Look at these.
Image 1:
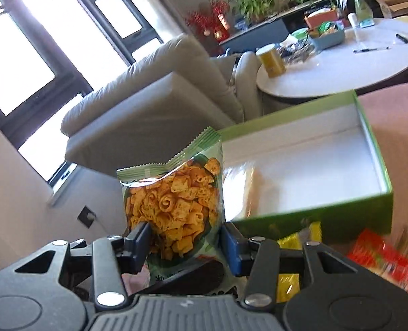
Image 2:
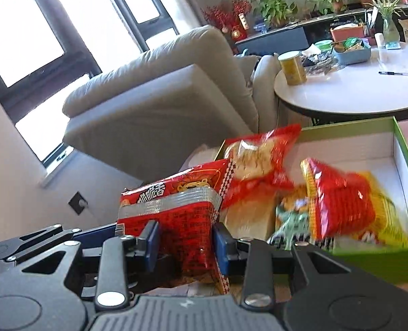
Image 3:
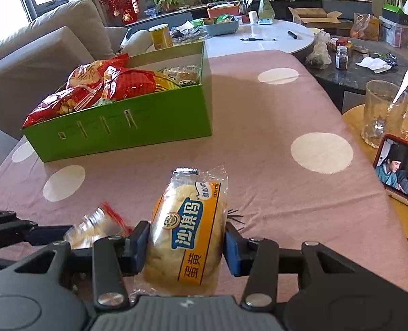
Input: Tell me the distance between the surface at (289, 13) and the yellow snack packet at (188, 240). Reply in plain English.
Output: Roughly 259.2cm in a straight line.
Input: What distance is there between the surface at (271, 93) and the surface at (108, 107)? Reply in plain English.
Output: That's roughly 23.0cm.
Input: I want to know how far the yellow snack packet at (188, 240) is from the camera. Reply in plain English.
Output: Roughly 11.2cm from the viewpoint.
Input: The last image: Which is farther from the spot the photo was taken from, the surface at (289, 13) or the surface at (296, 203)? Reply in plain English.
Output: Probably the surface at (289, 13).
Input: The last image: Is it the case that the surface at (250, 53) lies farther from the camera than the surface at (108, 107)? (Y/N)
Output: Y
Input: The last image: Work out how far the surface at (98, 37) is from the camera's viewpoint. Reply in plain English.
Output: Estimated at 65.5cm.
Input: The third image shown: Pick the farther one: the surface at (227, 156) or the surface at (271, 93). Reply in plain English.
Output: The surface at (271, 93) is further away.
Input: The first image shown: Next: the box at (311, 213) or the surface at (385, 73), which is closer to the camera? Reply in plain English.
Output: That's the box at (311, 213).
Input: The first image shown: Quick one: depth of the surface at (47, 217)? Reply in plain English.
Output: I'd say 95.6cm.
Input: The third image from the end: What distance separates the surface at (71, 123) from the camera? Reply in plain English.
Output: The surface at (71, 123) sits about 77.1cm away.
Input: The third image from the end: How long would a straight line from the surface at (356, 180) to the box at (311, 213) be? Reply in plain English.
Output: Somewhere around 12.1cm.
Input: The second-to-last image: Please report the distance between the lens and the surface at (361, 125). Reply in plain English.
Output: Somewhere near 29.7cm.
